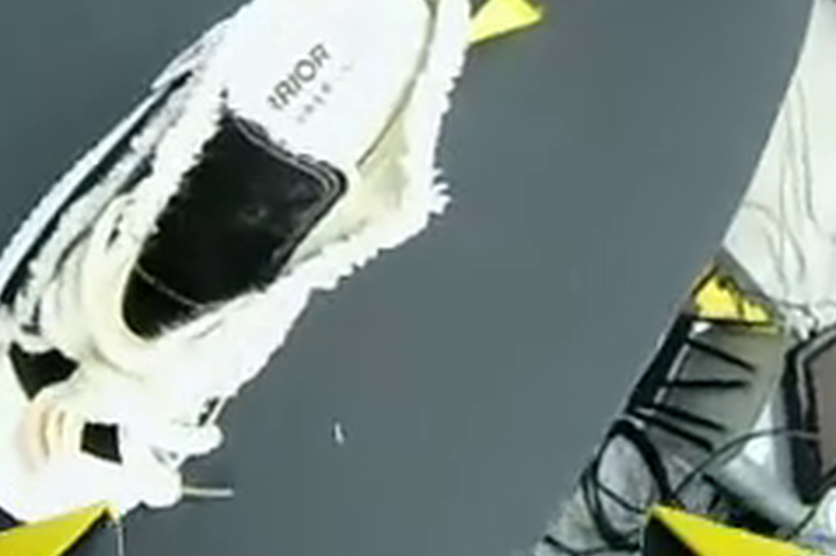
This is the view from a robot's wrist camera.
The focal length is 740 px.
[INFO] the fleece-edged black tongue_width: 36 mm
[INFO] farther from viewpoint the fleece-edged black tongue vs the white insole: The white insole
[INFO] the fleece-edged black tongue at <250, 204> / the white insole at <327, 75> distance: 94 mm
